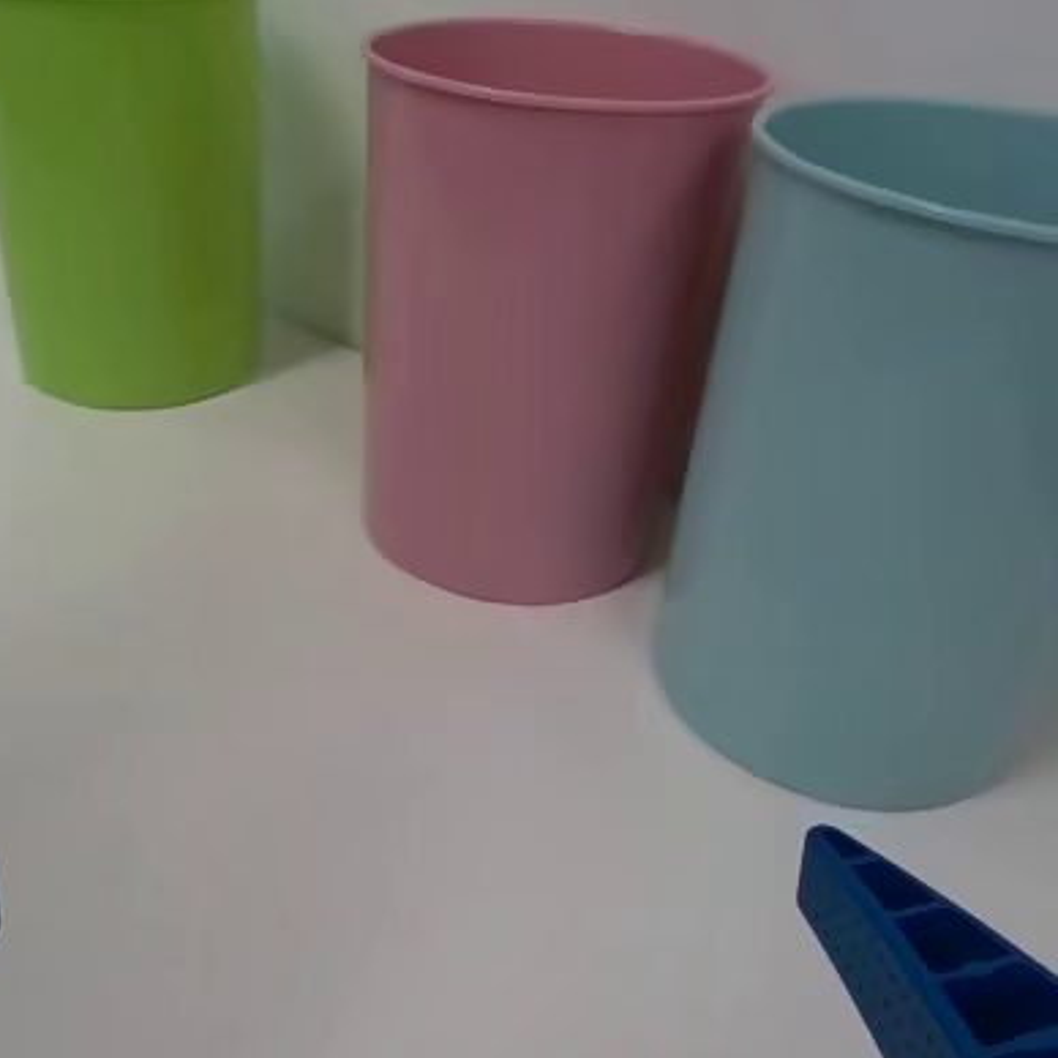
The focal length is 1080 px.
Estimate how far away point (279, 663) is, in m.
0.450
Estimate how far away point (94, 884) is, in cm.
35.7
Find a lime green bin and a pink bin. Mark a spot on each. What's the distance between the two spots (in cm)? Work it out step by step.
Lime green bin: pixel (115, 170), depth ≈ 54.4 cm
Pink bin: pixel (538, 301), depth ≈ 40.6 cm
Gap across the image ≈ 22.1 cm
Depth gap = 54.4 − 40.6 = 13.8 cm
Distance = √(gap across the image² + depth gap²) = √(22.1² + 13.8²) = 26.1 cm
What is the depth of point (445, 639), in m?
0.468
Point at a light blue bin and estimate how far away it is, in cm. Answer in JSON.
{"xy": [909, 454], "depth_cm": 31.2}
